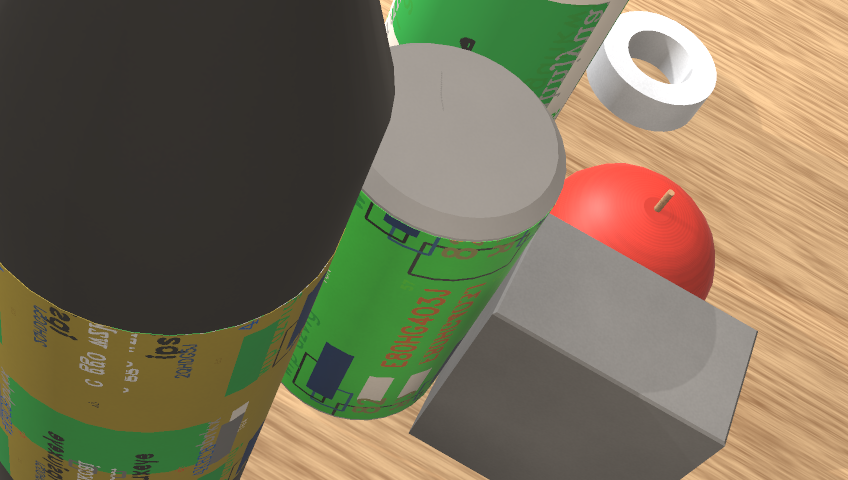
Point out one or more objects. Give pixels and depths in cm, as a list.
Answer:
- can (428, 232): 26.7 cm

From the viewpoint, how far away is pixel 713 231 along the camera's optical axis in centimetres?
46.0

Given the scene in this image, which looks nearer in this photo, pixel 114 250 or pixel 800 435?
pixel 114 250

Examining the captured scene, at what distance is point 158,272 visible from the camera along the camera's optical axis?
6.98 inches

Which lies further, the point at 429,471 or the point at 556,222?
the point at 429,471

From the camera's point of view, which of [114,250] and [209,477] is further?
[209,477]

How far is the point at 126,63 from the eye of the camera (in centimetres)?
15.2

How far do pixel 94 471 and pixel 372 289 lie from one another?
86mm

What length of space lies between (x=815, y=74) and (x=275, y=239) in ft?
1.419

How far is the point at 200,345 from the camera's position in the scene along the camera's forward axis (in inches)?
7.95

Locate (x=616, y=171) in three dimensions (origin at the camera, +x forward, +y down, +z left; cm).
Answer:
(37.9, -2.4, -6.8)

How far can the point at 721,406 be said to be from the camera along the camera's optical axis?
0.302 m

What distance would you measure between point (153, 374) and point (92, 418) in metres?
0.028

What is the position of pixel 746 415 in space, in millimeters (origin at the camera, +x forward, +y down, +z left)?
(412, 68, -124)

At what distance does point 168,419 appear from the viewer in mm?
228

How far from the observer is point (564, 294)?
307 mm

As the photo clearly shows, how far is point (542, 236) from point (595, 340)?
0.117 ft

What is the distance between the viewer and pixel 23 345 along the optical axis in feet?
0.697
